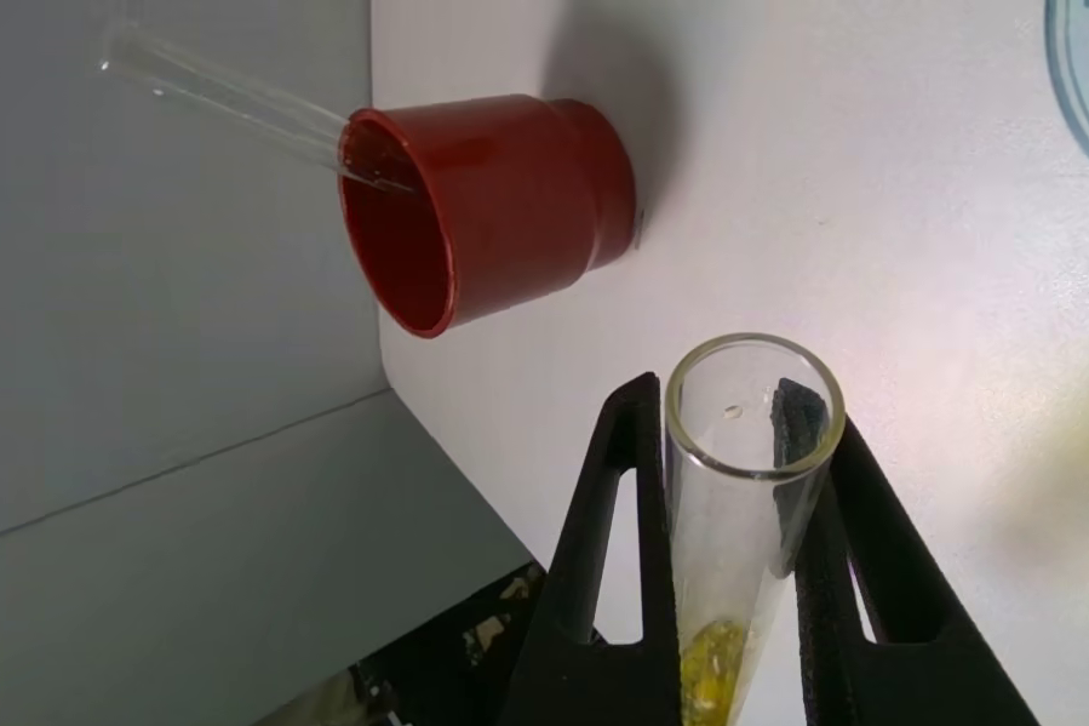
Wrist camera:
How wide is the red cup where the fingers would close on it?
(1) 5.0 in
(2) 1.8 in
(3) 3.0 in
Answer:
3
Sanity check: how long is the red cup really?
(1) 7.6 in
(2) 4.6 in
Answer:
2
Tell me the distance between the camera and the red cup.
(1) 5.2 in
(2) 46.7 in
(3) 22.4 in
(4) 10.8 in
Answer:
4
